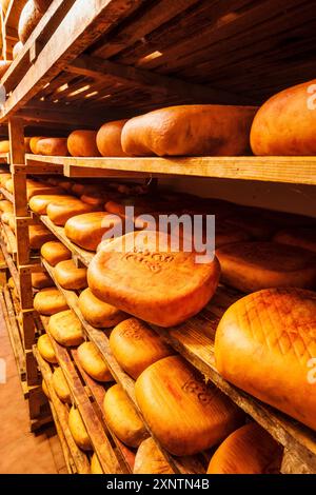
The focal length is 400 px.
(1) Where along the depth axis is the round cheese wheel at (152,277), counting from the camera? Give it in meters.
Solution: 1.041
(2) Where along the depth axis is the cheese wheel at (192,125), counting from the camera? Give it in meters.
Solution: 0.919
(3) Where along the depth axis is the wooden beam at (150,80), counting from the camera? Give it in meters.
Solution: 1.401
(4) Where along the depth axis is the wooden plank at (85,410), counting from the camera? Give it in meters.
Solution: 1.631
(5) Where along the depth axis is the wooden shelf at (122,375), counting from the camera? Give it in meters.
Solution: 1.209
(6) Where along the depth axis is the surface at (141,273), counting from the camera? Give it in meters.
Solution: 1.067
